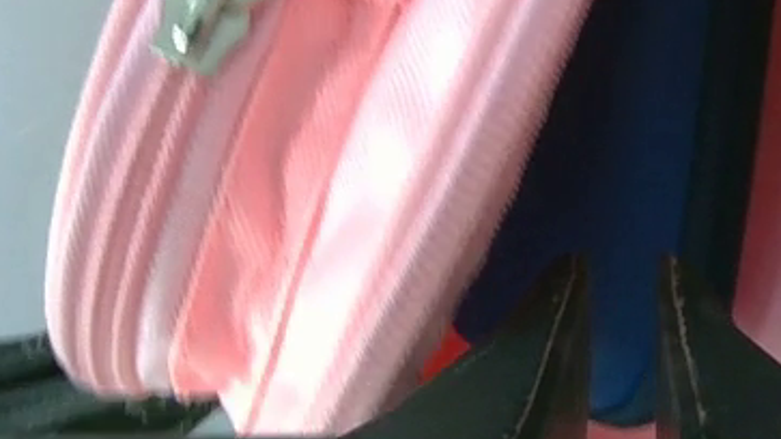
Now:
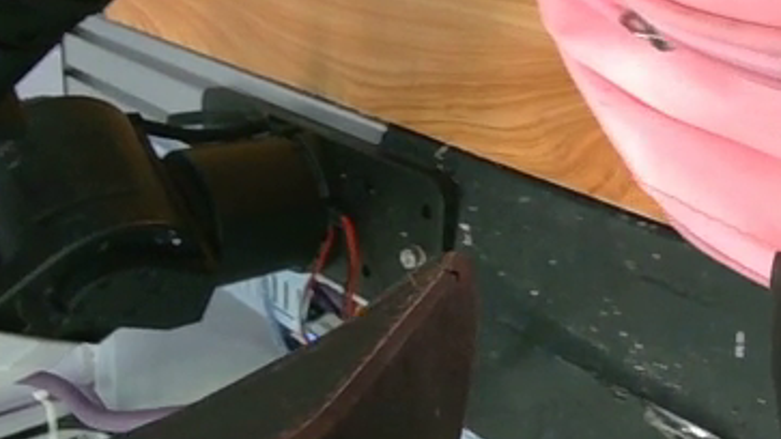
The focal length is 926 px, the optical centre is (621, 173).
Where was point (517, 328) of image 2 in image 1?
out of view
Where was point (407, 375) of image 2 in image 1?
on the gripper
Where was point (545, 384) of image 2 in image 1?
out of view
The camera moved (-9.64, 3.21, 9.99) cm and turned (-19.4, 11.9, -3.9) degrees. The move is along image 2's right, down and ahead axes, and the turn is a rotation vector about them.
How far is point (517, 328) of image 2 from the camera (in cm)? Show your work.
In image 1: out of view, so can't triangulate
Estimated depth ≈ 36.8 cm
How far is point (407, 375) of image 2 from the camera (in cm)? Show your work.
In image 1: it moves with the camera, so can't triangulate
Estimated depth ≈ 10.5 cm
